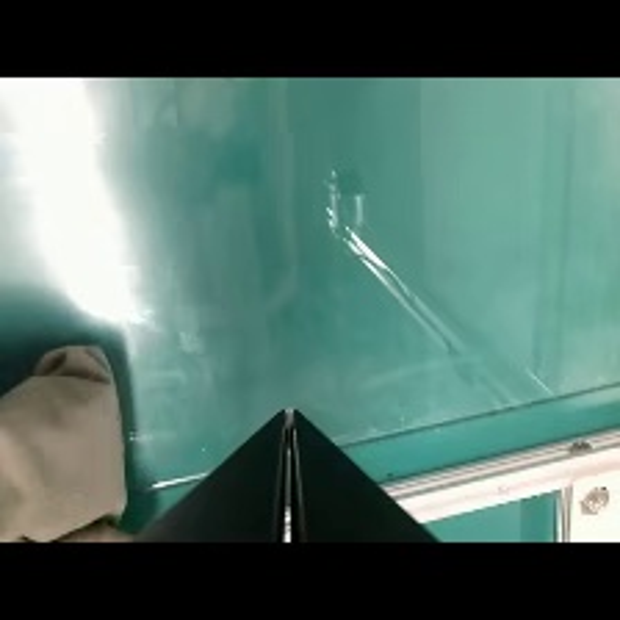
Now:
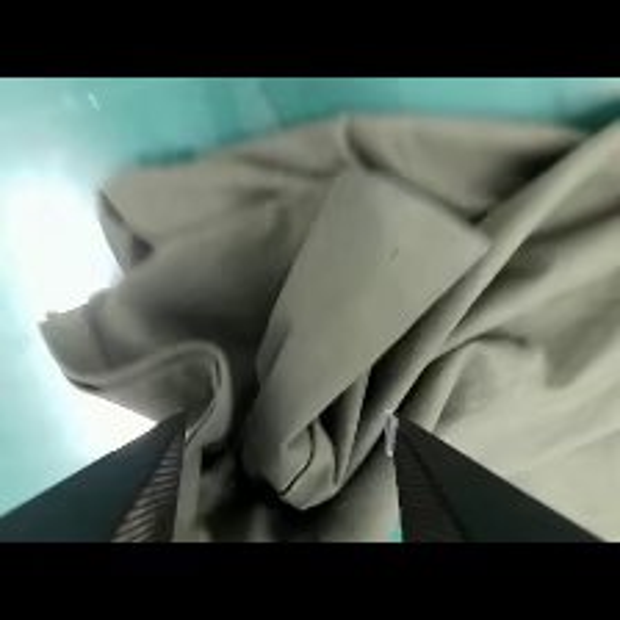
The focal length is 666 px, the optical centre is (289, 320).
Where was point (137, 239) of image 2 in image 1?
out of view
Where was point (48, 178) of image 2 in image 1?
out of view
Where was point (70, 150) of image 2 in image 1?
out of view
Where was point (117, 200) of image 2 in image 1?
out of view
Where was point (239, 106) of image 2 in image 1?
out of view
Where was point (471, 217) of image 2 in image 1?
out of view
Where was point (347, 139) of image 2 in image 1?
out of view
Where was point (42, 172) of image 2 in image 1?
out of view
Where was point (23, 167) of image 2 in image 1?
out of view
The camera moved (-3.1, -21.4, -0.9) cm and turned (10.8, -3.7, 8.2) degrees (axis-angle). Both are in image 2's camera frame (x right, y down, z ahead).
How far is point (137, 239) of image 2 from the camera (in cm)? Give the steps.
In image 1: out of view, so can't triangulate
Depth by eye: about 26.0 cm
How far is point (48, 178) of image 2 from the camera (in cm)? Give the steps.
In image 1: out of view, so can't triangulate
Depth by eye: about 25.6 cm
